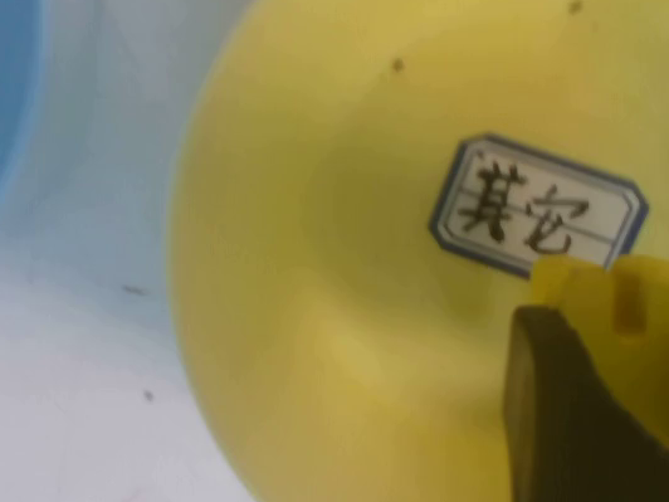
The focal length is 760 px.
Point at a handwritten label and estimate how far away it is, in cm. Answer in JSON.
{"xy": [536, 215], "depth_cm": 14.8}
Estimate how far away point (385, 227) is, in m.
0.150
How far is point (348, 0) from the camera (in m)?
0.119
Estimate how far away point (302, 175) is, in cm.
14.3
